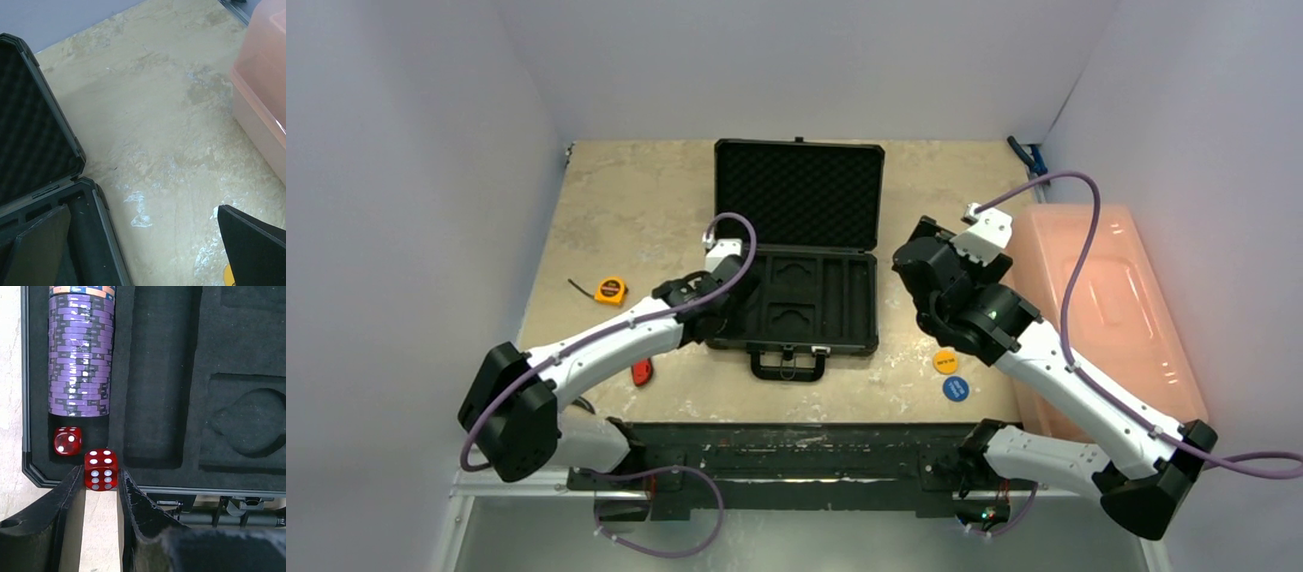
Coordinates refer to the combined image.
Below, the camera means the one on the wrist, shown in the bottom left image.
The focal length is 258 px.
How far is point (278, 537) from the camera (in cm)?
3.3
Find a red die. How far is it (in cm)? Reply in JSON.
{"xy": [100, 469], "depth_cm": 13.9}
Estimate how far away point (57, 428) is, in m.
0.19
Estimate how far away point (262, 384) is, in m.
0.18
